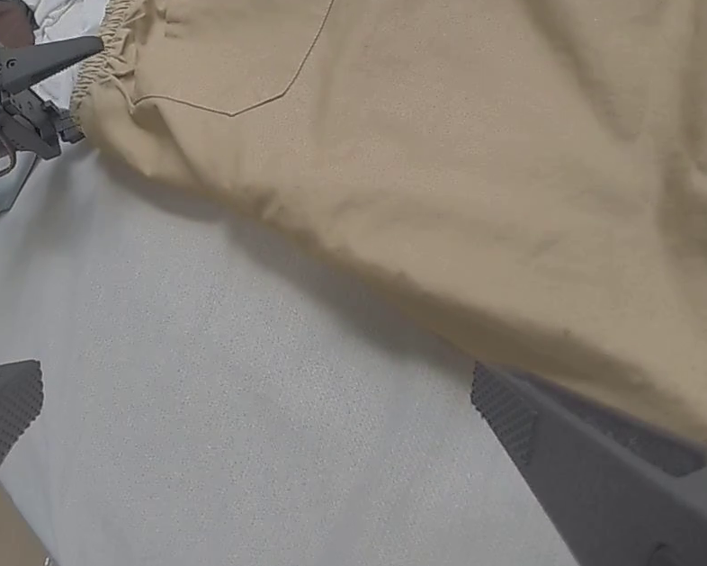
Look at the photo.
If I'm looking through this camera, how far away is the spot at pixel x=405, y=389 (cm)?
20.3 cm
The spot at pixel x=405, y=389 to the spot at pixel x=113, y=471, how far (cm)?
18.7 cm
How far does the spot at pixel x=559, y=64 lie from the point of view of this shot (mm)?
180 mm
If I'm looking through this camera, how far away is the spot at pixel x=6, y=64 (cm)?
23.3 cm
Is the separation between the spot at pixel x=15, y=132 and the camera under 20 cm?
no
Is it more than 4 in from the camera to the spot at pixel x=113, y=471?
yes
